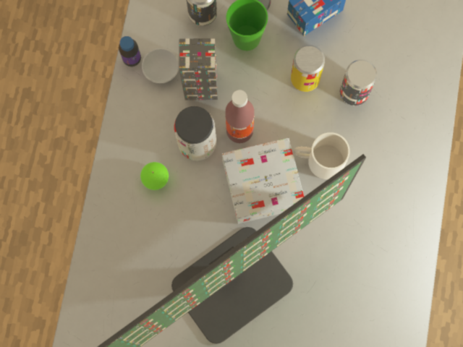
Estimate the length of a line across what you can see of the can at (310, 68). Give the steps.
True size ≈ 6.4 cm
Opposite edges: (292, 65), (322, 71)
Size in pixels = √((322 - 292)² + (71 - 65)²) = 31 px
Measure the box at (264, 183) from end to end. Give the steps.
True size ≈ 15.0 cm
Opposite edges: (255, 145), (272, 214)
Size in pixels = √((272 - 255)² + (214 - 145)²) = 71 px
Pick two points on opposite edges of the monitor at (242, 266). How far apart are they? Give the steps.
True size ≈ 16.8 cm
Opposite edges: (224, 241), (271, 306)
Size in pixels = √((271 - 224)² + (306 - 241)²) = 80 px
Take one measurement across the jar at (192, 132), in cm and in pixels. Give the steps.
True size ≈ 8.3 cm
Opposite edges: (175, 135), (215, 130)
Size in pixels = √((215 - 175)² + (135 - 130)²) = 40 px
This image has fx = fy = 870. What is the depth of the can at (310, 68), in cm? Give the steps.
Depth = focal length × true size / size in pixels = 870 × 6.4 / 31 = 179.6 cm
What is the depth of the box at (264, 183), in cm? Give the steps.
Depth = focal length × true size / size in pixels = 870 × 15.0 / 71 = 183.8 cm
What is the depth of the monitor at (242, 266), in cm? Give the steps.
Depth = focal length × true size / size in pixels = 870 × 16.8 / 80 = 182.7 cm
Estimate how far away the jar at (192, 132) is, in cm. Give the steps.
Depth = focal length × true size / size in pixels = 870 × 8.3 / 40 = 180.5 cm
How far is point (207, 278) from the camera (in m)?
1.438
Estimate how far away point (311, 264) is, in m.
1.845
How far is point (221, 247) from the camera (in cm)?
184.6
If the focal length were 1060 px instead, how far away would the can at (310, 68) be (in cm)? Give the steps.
Depth = focal length × true size / size in pixels = 1060 × 6.4 / 31 = 218.8 cm
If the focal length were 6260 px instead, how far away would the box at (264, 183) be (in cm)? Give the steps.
Depth = focal length × true size / size in pixels = 6260 × 15.0 / 71 = 1322.5 cm
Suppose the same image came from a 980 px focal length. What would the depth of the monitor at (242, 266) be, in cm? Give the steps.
Depth = focal length × true size / size in pixels = 980 × 16.8 / 80 = 205.8 cm
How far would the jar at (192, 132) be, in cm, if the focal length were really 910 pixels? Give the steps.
Depth = focal length × true size / size in pixels = 910 × 8.3 / 40 = 188.8 cm
